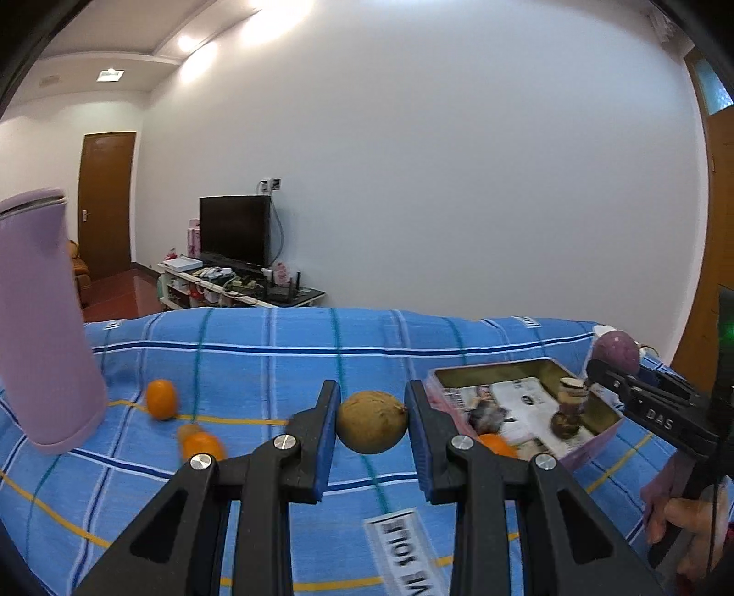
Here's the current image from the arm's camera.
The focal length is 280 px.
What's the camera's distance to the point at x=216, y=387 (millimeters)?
250 mm.
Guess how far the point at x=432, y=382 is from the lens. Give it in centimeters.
26.3 cm.
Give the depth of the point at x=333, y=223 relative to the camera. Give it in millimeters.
1496 mm.
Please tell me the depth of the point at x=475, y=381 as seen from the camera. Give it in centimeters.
31.1 cm.
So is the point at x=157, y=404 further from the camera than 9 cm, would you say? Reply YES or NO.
YES.
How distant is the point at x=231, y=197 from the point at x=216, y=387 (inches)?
69.6 in.
